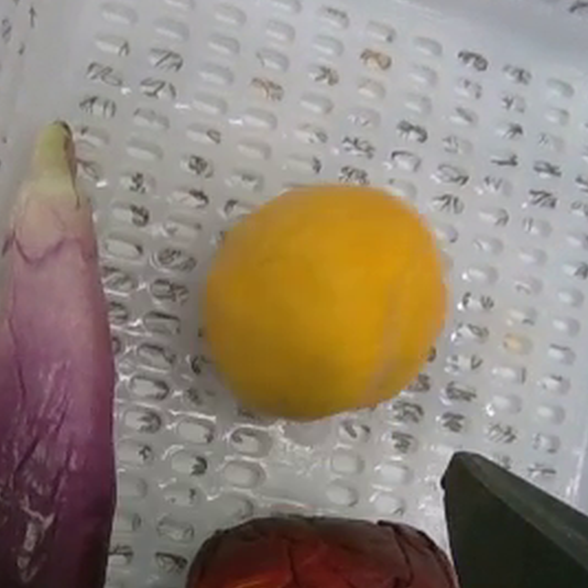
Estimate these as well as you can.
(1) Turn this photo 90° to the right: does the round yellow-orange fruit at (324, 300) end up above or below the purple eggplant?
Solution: below
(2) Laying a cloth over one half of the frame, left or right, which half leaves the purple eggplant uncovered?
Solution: right
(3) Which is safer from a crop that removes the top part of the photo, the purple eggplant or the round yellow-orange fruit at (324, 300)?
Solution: the purple eggplant
